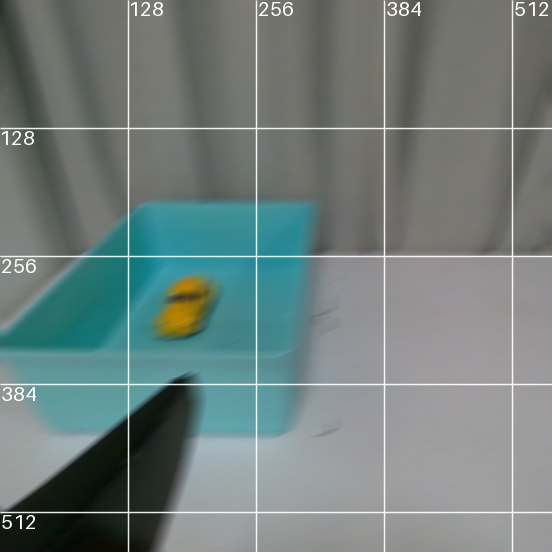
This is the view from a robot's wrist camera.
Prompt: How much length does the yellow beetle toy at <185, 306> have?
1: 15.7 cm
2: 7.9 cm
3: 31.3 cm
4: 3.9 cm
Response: 2

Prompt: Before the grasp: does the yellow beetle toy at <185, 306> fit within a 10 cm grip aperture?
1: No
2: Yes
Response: 2

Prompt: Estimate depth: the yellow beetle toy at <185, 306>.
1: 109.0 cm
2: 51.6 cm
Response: 2

